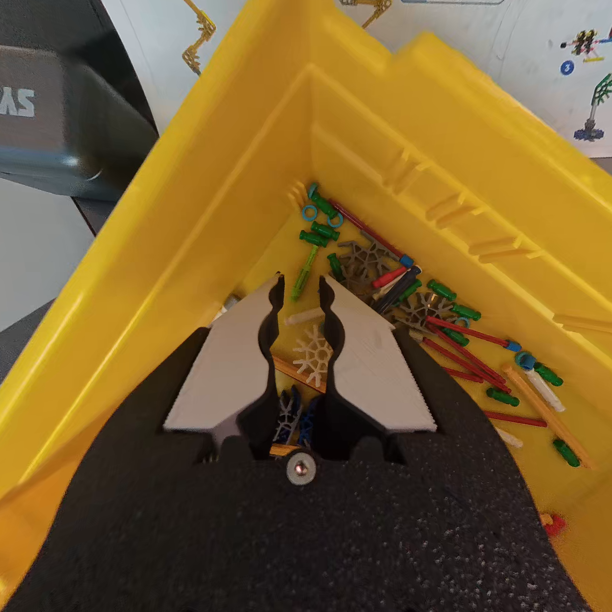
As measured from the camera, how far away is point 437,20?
126mm

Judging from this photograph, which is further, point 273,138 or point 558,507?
point 558,507

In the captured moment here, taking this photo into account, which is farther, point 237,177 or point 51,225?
point 51,225

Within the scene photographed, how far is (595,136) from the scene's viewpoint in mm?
147

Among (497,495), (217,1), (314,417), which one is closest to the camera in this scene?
(497,495)

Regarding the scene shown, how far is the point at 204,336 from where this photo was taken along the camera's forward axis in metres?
0.093

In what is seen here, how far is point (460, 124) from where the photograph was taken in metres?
0.064

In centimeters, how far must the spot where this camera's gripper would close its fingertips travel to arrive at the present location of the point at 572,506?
22.7

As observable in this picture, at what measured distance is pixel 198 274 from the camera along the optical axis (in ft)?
0.362

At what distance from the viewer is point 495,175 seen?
7.1cm

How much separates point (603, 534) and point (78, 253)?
1.208 feet

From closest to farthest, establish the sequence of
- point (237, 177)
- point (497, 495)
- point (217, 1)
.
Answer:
point (497, 495) < point (237, 177) < point (217, 1)

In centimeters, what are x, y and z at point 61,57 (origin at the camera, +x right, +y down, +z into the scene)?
(-9.6, -9.8, 10.1)

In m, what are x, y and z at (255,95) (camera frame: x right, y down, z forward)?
(-0.014, -0.057, 0.070)

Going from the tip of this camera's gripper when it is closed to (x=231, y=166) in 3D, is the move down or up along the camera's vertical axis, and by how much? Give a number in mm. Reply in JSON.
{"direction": "up", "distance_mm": 30}

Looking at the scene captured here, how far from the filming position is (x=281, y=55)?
0.223 feet

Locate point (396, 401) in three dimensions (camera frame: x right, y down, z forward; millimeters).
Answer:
(25, 26, 70)

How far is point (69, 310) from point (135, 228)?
2.8cm

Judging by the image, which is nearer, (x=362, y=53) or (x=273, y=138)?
(x=362, y=53)

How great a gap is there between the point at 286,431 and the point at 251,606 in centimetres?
13.3

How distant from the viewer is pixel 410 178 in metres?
0.094

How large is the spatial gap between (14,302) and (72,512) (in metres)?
0.206

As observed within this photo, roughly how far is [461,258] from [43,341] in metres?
0.153

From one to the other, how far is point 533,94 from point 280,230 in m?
0.161

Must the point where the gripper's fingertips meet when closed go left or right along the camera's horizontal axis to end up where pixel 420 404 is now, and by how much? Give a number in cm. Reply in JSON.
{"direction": "right", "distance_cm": 3.1}

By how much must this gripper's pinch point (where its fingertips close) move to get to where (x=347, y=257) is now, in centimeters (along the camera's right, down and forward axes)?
(2.5, -1.5, 0.3)

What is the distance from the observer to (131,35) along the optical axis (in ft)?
0.375
